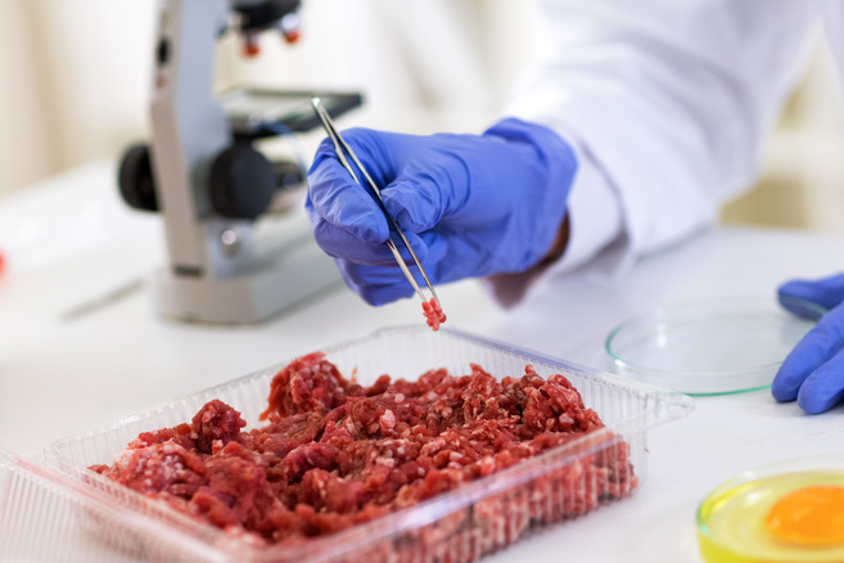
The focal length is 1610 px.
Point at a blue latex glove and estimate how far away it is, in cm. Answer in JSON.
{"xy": [442, 205], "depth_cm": 70.7}
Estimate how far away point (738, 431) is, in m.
0.659
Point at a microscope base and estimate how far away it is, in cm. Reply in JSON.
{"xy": [247, 289], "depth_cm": 86.1}
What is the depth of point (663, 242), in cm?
88.6
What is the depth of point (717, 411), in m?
0.678
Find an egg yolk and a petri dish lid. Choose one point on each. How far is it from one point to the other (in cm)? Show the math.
Egg yolk: at (822, 516), depth ≈ 55.3 cm
Petri dish lid: at (708, 345), depth ≈ 74.7 cm
Offset across the image ≈ 5.3 cm
Depth offset = 74.7 - 55.3 = 19.4 cm
Total distance = √(offset across the image² + depth offset²) = √(5.3² + 19.4²) = 20.1 cm
